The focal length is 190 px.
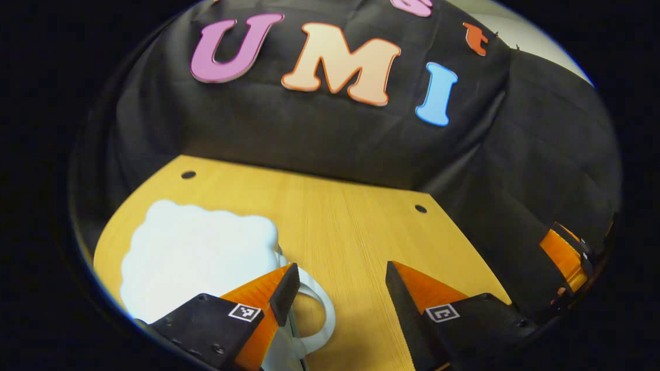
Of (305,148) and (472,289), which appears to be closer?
(472,289)

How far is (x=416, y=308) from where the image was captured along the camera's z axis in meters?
0.069

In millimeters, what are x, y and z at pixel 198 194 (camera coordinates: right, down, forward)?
(-385, 27, 443)

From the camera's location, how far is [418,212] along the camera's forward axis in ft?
2.050

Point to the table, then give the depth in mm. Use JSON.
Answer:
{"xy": [346, 226], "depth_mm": 484}

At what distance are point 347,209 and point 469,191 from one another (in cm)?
67.9

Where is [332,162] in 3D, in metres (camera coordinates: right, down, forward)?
(0.009, -0.095, 0.670)

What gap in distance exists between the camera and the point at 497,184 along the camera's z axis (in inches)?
23.25

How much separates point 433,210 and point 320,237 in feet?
1.632

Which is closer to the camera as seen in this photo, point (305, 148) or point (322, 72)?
point (322, 72)

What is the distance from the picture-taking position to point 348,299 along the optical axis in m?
0.287

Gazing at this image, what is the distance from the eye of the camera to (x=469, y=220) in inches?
28.44

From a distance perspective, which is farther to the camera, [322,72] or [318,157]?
[318,157]

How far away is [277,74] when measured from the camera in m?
0.441

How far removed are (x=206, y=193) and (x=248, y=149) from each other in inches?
8.92

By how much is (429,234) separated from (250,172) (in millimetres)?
649

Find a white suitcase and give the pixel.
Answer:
(197,255)

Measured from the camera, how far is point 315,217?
1.611ft

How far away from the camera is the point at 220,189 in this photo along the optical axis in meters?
0.491
